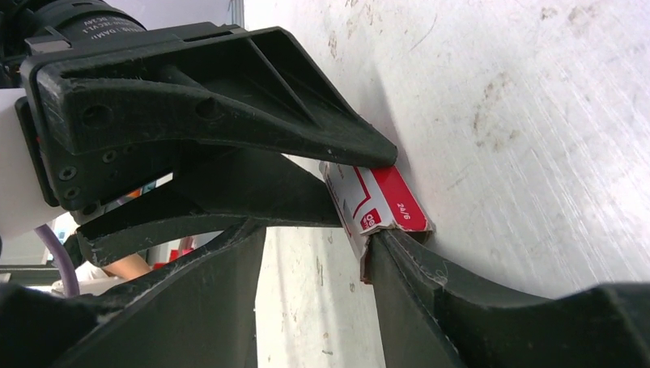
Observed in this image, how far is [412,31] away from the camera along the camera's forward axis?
6.29 inches

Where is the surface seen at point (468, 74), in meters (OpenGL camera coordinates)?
(0.052, 0.040, -0.127)

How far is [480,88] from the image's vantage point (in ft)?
0.398

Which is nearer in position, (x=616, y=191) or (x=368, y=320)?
(x=616, y=191)

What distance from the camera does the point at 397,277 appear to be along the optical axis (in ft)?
0.344

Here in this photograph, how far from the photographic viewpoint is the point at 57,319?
1.56 inches

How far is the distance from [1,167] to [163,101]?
0.061 metres

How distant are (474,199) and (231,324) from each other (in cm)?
8.8

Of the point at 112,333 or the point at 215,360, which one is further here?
the point at 215,360

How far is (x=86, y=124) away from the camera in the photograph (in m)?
0.099

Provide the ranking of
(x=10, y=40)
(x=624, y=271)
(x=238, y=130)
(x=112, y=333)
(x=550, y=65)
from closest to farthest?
(x=112, y=333)
(x=624, y=271)
(x=550, y=65)
(x=238, y=130)
(x=10, y=40)

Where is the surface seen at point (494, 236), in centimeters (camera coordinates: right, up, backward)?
(5.3, -1.7, -11.0)

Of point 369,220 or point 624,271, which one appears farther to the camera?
point 369,220

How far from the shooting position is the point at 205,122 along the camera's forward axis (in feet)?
0.392

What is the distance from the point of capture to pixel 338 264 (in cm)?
20.1

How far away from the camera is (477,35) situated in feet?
0.408

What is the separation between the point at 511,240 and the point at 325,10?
219 mm

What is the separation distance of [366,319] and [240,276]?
3.23 inches

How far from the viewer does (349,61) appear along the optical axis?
8.46 inches

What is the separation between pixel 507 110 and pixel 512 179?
0.073 ft

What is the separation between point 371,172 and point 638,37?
9.2 cm

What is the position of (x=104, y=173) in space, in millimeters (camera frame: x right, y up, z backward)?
(-85, 4, -133)

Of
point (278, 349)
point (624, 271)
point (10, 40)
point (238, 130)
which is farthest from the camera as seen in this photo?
point (278, 349)
